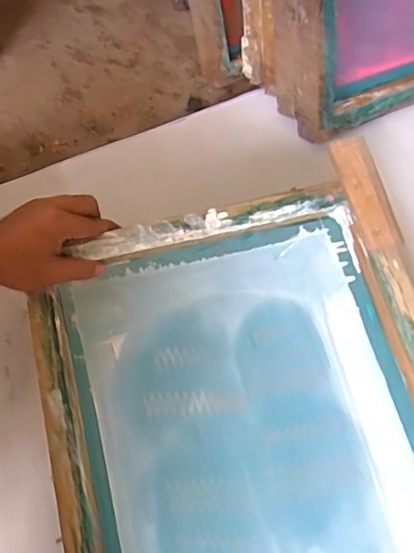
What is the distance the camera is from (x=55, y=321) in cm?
52.8

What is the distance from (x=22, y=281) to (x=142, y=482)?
21.1 cm

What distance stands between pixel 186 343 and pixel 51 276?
151mm

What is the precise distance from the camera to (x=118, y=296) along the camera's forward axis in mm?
567

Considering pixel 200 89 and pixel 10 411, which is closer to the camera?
pixel 10 411

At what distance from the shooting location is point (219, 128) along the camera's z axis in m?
0.755

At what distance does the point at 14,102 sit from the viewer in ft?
2.447

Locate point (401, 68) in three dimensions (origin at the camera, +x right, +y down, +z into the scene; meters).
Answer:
(0.282, -0.308, 0.782)

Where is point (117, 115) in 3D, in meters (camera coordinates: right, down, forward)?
(-0.137, -0.250, 0.775)

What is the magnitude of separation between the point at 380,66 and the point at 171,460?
58.9 cm

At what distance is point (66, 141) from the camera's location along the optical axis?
0.741m

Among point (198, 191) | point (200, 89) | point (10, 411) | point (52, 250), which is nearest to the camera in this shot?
point (52, 250)

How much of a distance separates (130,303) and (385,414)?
0.826 ft

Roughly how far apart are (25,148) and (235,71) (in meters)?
0.343

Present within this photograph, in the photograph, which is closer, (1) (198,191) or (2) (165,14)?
(1) (198,191)

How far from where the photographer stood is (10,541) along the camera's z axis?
1.815 ft

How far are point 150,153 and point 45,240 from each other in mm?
279

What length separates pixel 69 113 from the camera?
0.760 m

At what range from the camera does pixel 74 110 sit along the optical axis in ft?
2.506

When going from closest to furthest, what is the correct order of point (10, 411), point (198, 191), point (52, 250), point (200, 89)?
1. point (52, 250)
2. point (10, 411)
3. point (198, 191)
4. point (200, 89)

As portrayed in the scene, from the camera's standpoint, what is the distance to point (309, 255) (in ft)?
1.872

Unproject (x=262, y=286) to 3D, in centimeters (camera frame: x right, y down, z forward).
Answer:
(5.1, 0.3, 56.7)
